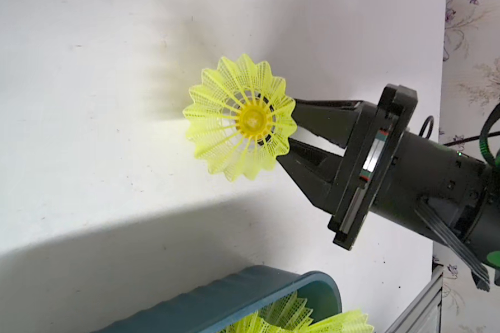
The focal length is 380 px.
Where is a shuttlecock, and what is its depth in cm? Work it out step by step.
Position in the image: (238, 115)
Endpoints: (216, 69), (264, 169)
Size in the image = sqrt((264 - 216)^2 + (169 - 69)^2) = 111 px
Actual size: about 6.3 cm
Distance from the camera = focal length * actual size / size in the image = 380 * 6.3 / 111 = 21.6 cm
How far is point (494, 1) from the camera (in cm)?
58.9
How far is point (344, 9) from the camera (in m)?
0.365
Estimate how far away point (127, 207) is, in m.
0.221
